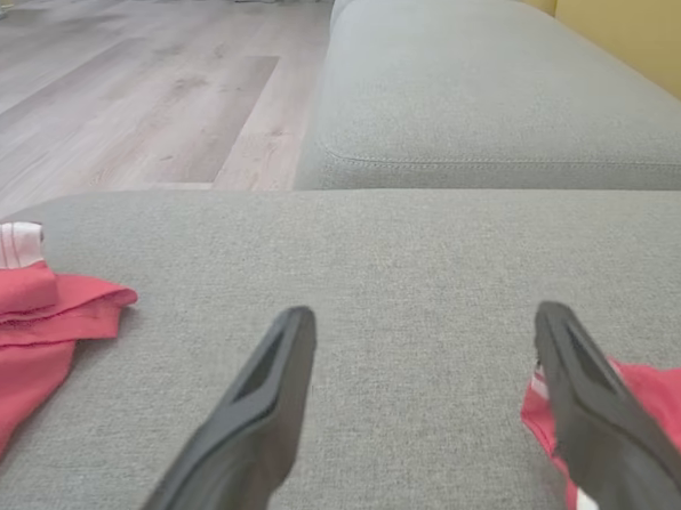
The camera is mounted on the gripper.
(1) From the camera's viewpoint, is point (x=488, y=35) closer in than point (x=544, y=205)? Write 1 for yes and 0 for no.
Solution: 0
(2) Distance of point (x=181, y=90) from camera < 100 inches? Write 1 for yes and 0 for no.
Solution: 1
(3) Tell me the distance from the camera to point (x=29, y=183). Measure in inches. Digits only.
Solution: 54.2
(4) Does point (x=581, y=42) appear closer to the camera than point (x=65, y=290) in this picture? Write 1 for yes and 0 for no.
Solution: 0
(5) Depth reading at point (x=176, y=382) (inches)? Digits only.
Solution: 11.0
(6) Measure the straight-line distance from point (x=181, y=90) to point (x=29, y=183). Measure in inches. Digits only.
Solution: 29.0
